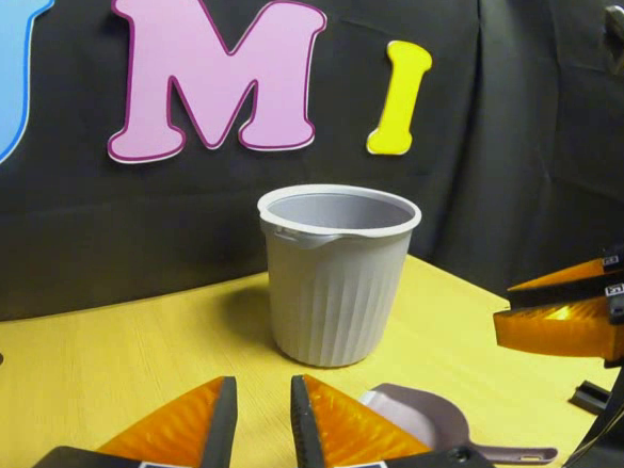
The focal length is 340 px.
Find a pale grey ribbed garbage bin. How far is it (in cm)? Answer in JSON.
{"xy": [336, 274], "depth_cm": 41.2}
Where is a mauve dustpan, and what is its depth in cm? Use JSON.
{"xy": [435, 421], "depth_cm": 33.2}
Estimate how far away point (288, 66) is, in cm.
56.9
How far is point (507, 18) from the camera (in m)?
0.76
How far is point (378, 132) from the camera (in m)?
0.76
